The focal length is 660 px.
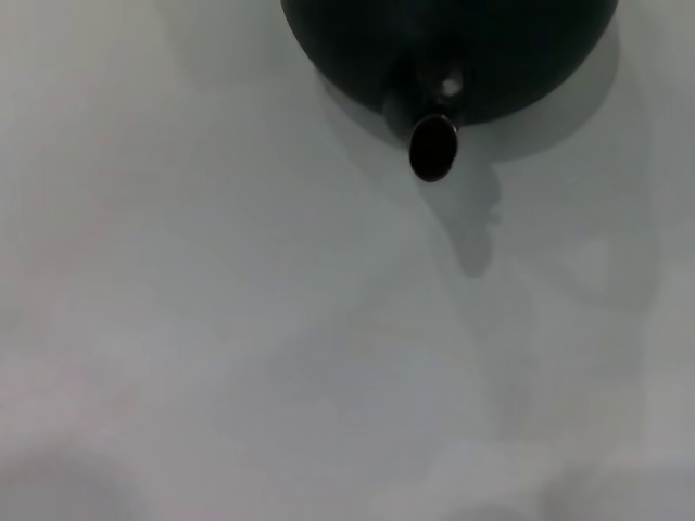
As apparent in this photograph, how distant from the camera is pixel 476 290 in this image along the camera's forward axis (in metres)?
0.26

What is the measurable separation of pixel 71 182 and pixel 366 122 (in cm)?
12.0

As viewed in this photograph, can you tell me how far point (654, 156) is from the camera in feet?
0.91

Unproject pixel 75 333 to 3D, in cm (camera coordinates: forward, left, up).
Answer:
(24.4, 10.3, -2.6)

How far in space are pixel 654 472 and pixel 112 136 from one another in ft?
0.80

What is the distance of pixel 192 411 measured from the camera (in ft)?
0.78

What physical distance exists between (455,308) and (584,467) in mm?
73

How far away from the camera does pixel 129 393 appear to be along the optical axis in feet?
0.79

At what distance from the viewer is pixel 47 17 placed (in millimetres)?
279

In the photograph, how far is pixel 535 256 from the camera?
262 millimetres

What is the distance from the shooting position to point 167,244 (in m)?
0.26

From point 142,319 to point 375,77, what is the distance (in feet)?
0.40

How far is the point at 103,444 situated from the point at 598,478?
0.582ft

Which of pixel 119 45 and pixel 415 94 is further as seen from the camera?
pixel 119 45

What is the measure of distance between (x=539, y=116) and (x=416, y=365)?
119 mm

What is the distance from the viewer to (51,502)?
22.8 cm

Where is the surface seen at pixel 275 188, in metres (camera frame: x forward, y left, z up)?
(0.264, 0.032, 0.030)

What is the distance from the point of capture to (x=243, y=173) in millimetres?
265

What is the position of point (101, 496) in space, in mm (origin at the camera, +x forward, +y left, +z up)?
(229, 87, -81)
